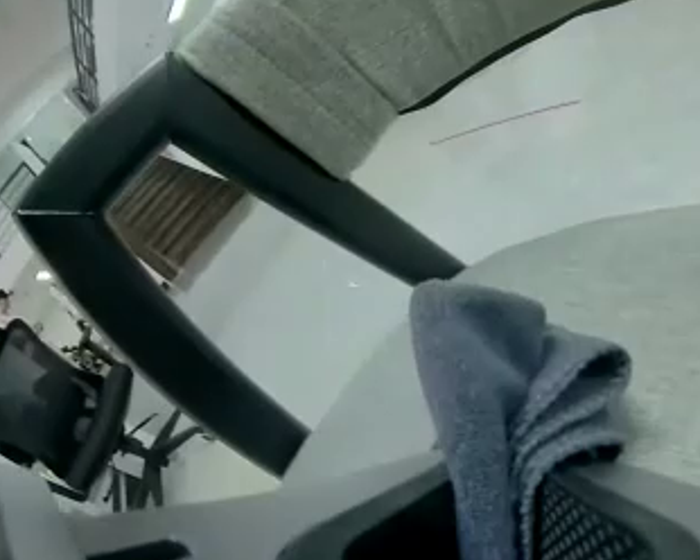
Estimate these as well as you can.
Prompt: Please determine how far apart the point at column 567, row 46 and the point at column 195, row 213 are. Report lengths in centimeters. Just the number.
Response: 404.3

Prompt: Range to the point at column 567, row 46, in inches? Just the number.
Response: 57.7

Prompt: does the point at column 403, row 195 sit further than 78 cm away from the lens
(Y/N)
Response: Y

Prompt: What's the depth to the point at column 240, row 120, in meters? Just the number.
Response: 0.178

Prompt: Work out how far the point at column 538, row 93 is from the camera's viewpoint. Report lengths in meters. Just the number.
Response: 1.310

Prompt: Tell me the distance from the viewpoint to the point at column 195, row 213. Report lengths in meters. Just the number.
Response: 4.153

